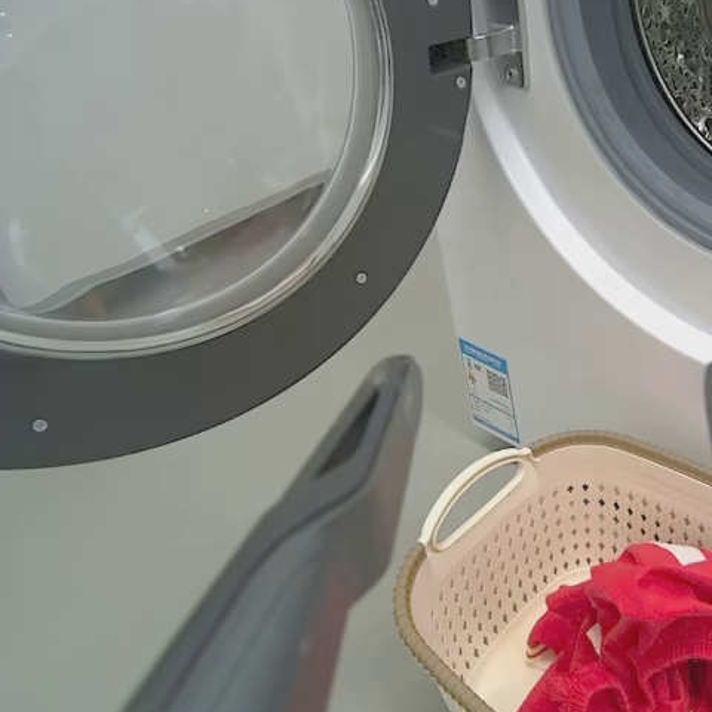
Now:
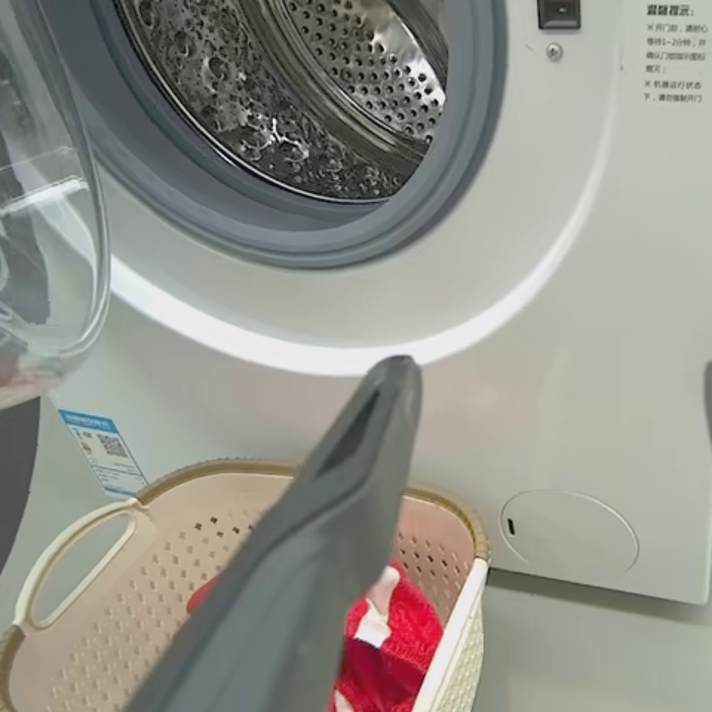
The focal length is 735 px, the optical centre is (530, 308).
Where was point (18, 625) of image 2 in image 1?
[423, 543]
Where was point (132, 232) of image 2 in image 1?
[578, 183]
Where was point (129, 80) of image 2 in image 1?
[621, 40]
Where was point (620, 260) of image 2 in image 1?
out of view
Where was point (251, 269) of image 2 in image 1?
[699, 254]
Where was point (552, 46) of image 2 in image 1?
out of view
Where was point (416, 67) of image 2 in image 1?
out of view
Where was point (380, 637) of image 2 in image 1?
out of view
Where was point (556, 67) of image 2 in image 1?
out of view
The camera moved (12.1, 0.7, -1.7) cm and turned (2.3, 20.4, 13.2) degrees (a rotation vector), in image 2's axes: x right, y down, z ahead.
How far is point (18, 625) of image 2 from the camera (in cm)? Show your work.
Same point in image 1: (423, 543)
Lens distortion: too large to triangulate
Depth by eye ≈ 43.0 cm
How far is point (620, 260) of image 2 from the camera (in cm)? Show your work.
Same point in image 1: out of view, so can't triangulate
Depth by eye ≈ 39.7 cm
